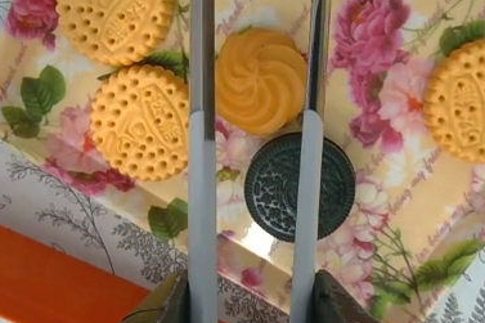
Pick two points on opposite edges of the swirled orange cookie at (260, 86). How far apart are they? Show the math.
Real size ≈ 4.2 cm
Endpoints: (260, 27), (260, 135)
Size in pixels = 135 - 27 = 108 px
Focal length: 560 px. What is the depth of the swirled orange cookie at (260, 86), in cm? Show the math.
Depth = focal length × real size / size in pixels = 560 × 4.2 / 108 = 21.8 cm
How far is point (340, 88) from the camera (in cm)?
22.8
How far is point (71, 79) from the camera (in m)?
0.24
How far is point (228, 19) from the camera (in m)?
0.23
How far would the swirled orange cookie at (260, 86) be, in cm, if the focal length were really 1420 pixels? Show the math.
Depth = focal length × real size / size in pixels = 1420 × 4.2 / 108 = 55.2 cm
